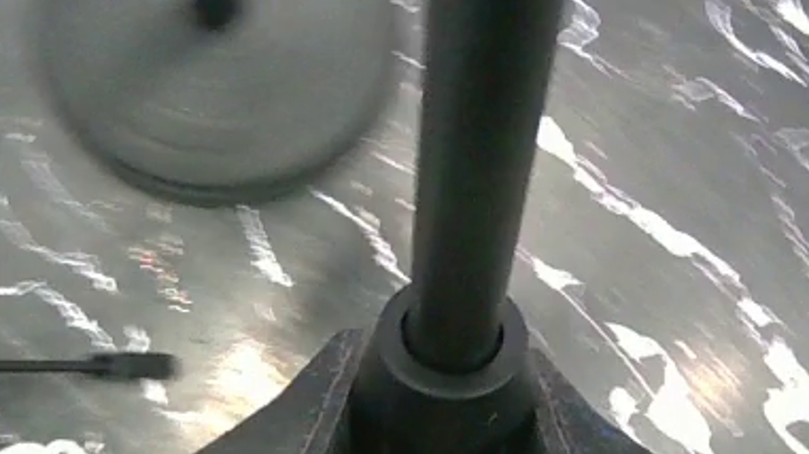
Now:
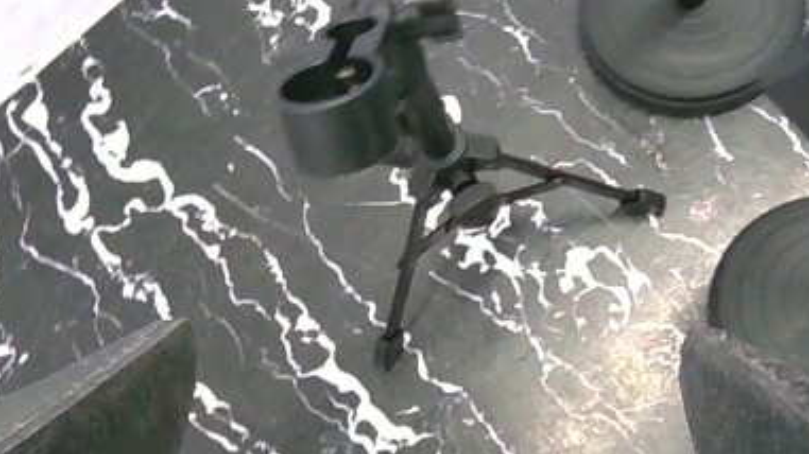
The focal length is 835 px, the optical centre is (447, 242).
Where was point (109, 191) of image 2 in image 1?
out of view
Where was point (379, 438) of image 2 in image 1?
out of view
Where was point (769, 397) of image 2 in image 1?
on the gripper
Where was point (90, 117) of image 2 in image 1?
out of view
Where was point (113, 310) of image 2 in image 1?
out of view
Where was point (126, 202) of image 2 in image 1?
out of view
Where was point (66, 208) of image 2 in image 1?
out of view
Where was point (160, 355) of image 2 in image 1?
on the gripper
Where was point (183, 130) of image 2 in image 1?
out of view
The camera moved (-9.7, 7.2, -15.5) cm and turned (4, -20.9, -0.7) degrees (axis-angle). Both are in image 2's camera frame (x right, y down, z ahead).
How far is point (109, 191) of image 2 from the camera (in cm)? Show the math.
In image 1: out of view, so can't triangulate
Depth ≈ 48.4 cm
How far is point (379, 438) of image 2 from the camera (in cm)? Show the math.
In image 1: out of view, so can't triangulate
Depth ≈ 41.6 cm
